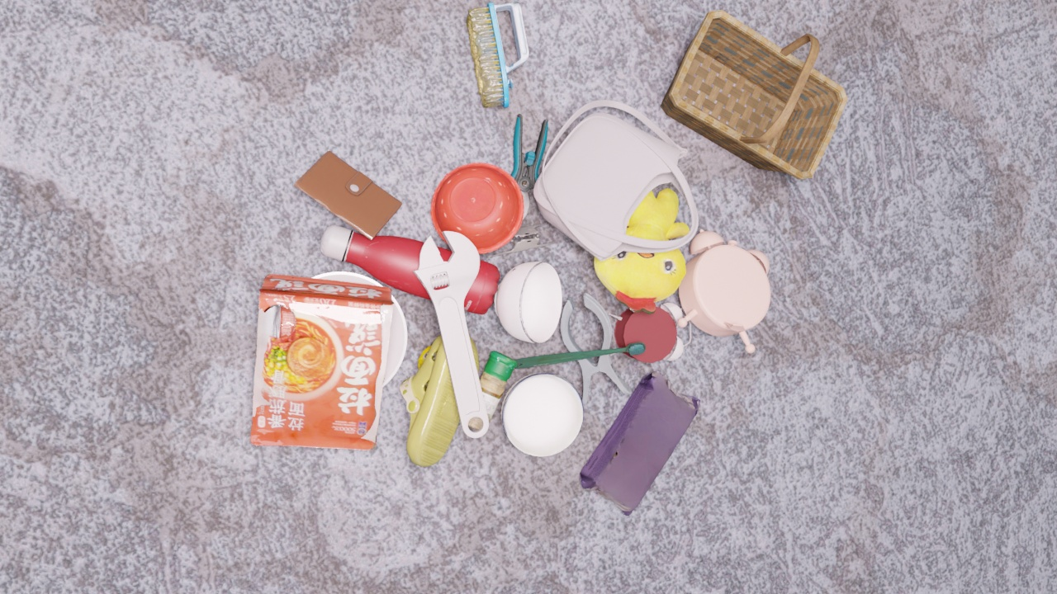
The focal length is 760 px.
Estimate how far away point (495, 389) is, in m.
1.049
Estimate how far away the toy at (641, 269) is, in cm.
109.2
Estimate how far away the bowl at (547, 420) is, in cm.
107.9
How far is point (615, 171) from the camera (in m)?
0.987
